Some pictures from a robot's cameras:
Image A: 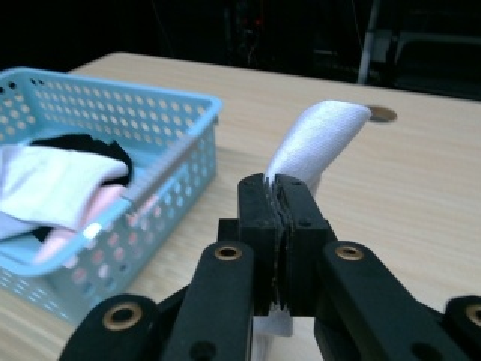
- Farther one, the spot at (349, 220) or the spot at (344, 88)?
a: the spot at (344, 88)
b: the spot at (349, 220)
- a
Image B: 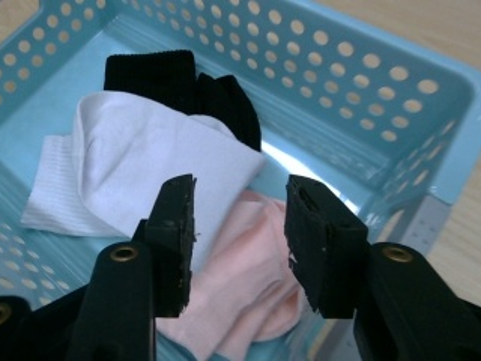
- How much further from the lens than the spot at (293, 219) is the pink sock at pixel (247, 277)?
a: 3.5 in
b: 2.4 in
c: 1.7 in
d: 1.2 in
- a
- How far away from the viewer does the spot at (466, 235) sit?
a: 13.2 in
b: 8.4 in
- b
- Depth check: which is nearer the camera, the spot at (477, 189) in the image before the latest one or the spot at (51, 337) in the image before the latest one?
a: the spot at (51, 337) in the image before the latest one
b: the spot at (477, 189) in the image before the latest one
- a
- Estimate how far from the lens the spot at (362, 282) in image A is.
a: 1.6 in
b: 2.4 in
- b
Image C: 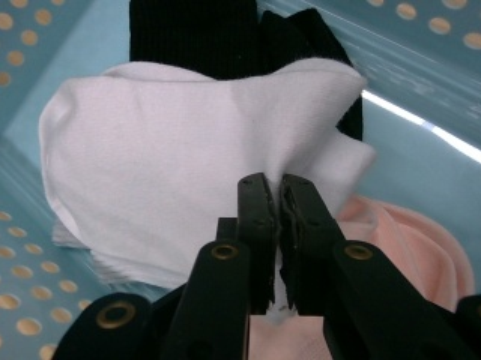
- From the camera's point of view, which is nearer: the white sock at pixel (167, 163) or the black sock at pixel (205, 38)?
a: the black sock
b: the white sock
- b
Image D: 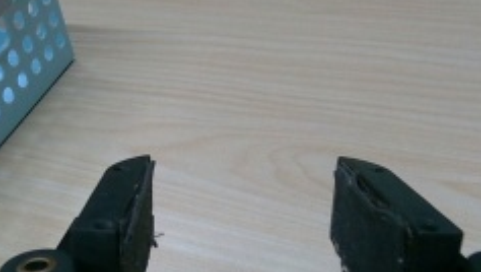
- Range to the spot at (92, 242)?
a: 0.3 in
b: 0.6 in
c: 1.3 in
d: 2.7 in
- d
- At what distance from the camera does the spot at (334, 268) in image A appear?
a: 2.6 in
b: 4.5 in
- a
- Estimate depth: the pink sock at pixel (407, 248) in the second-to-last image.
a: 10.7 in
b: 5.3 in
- b
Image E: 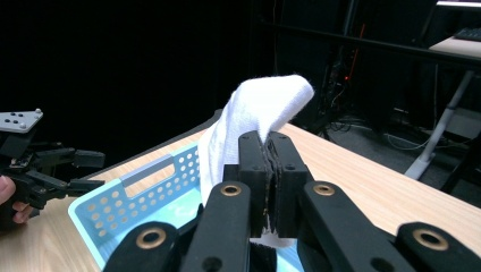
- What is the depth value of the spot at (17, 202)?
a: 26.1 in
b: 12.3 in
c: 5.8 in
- b
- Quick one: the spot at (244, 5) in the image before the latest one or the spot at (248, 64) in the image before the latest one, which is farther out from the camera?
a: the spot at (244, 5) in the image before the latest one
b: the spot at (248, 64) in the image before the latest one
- a
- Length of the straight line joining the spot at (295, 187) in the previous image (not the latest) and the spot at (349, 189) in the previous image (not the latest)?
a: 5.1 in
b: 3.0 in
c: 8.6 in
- a
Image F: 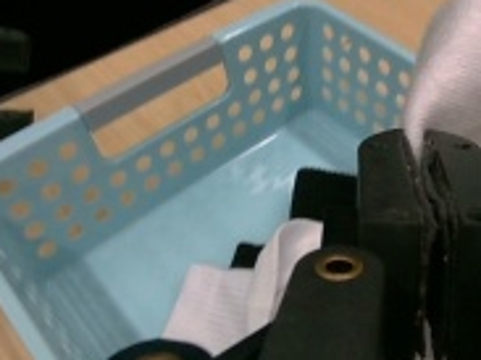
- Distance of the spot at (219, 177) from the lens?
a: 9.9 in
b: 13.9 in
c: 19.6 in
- b
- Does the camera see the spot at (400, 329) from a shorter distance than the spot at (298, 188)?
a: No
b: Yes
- b
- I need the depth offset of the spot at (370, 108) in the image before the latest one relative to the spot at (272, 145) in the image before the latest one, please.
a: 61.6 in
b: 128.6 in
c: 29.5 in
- a
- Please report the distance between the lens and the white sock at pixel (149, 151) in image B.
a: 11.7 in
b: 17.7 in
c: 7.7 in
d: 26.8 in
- c
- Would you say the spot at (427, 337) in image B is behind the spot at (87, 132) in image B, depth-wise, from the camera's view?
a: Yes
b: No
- b
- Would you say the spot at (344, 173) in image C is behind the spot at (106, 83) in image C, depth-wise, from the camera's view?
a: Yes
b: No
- b
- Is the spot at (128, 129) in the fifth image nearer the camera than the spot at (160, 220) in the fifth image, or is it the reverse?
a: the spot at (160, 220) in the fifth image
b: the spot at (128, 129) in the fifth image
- a
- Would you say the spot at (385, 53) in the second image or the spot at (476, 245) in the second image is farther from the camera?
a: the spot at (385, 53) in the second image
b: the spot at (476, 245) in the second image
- b
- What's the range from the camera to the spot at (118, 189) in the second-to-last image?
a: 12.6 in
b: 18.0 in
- a
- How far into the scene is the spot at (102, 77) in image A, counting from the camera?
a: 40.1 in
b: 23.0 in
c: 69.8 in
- b
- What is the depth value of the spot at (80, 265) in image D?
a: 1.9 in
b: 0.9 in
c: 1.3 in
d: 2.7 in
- d
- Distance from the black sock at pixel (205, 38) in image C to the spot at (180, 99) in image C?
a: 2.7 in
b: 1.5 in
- a
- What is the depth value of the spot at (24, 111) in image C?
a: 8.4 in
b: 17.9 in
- a
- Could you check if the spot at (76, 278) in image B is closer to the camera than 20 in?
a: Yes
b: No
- a
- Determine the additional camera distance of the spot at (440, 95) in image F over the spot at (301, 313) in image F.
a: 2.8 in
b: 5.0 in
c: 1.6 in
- c
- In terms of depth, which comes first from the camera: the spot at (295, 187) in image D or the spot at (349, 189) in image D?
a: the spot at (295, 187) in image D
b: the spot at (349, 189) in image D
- b
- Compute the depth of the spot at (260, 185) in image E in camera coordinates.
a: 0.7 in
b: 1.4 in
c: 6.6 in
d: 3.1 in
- d
